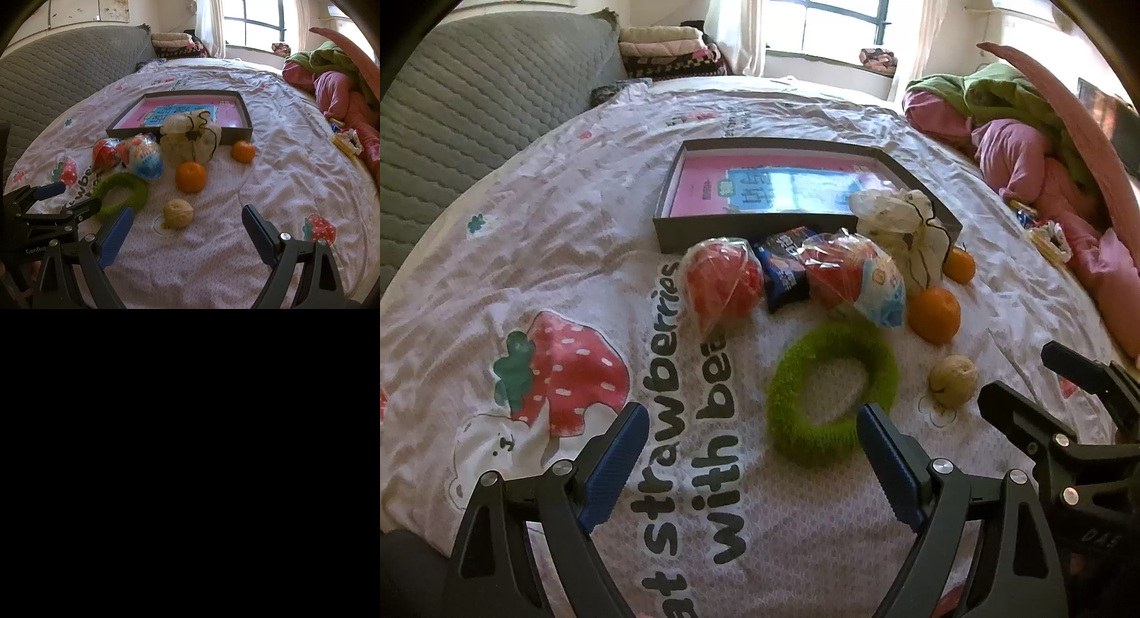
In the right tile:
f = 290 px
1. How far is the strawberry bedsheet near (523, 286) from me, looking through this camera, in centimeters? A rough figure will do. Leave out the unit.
21
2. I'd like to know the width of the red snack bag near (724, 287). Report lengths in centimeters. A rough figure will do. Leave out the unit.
5
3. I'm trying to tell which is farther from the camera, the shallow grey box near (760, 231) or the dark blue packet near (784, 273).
shallow grey box
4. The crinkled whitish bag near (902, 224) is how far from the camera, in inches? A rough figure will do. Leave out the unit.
7
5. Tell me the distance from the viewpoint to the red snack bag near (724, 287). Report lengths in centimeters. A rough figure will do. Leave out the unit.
15
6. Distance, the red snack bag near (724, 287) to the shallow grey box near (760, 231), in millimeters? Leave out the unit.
99
